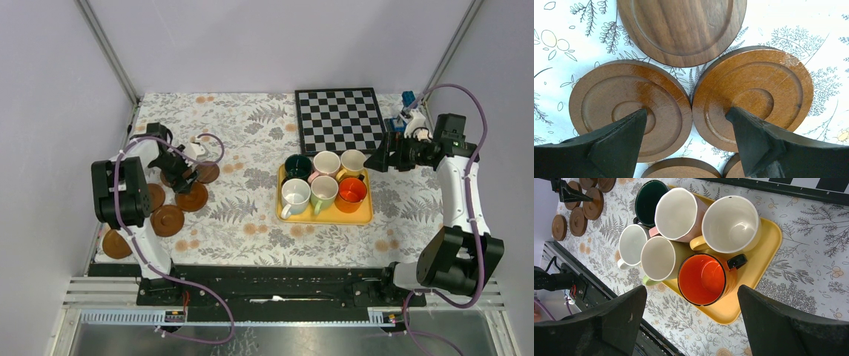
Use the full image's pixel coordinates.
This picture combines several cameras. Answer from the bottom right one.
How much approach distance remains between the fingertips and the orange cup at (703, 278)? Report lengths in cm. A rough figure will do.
Around 12 centimeters to go.
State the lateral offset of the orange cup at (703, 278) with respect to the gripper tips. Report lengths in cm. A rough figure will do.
Should be 2 centimeters to the right.
